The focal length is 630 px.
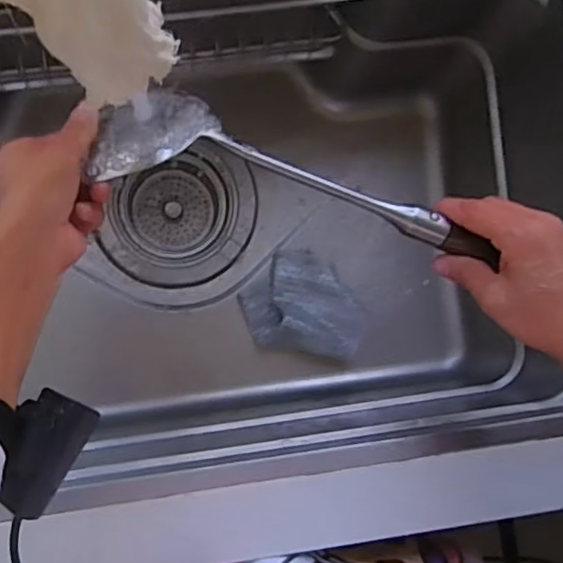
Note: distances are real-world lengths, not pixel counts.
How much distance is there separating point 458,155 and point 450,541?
402 mm

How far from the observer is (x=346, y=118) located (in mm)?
756

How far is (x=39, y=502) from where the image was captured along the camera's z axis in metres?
0.320

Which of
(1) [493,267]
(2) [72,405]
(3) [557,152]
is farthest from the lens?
(3) [557,152]

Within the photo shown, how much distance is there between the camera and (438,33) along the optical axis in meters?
0.672

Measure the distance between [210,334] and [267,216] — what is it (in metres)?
0.147

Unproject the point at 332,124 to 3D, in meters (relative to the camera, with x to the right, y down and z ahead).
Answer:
(0.053, -0.171, 0.757)

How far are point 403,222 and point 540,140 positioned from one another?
8.84 inches

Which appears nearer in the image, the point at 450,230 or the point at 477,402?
the point at 450,230

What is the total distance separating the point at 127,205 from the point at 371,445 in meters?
0.398

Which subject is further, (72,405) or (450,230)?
(450,230)

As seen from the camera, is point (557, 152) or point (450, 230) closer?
point (450, 230)

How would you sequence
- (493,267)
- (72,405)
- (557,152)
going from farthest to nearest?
(557,152) → (493,267) → (72,405)

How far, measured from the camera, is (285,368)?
720 millimetres

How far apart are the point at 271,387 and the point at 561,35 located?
411mm

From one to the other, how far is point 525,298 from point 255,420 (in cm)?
27.8

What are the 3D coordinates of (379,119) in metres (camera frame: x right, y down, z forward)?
(0.105, -0.174, 0.754)

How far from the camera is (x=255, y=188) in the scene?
28.61 inches

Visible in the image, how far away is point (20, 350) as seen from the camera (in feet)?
1.091

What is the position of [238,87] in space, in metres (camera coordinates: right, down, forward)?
(-0.049, -0.198, 0.699)

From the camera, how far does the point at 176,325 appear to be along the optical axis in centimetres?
70.0

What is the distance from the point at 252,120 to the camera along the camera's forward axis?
72.0 centimetres

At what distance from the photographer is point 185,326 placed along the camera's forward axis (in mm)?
701
